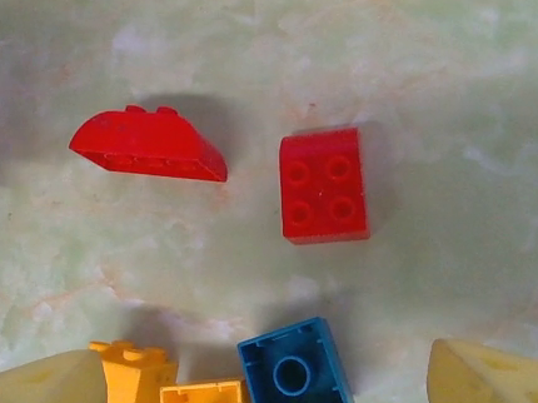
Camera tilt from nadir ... 21°
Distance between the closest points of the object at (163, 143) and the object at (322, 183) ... 2.8 cm
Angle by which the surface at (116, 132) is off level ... 1°
